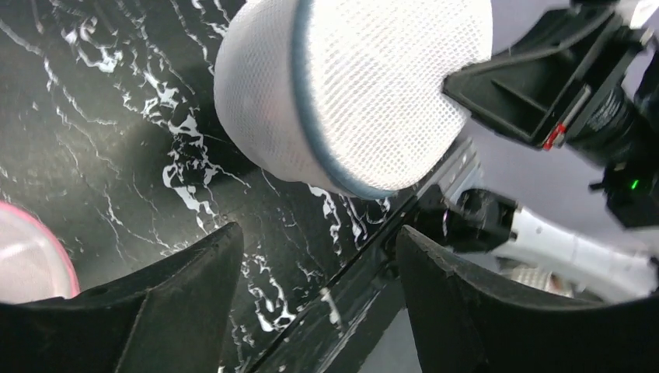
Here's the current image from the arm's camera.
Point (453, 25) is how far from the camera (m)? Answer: ~0.210 meters
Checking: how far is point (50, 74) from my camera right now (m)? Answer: ~0.259 meters
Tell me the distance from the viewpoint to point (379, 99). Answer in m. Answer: ~0.195 meters
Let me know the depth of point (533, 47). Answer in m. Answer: ~0.237 meters
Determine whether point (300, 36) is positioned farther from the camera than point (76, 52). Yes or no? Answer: No
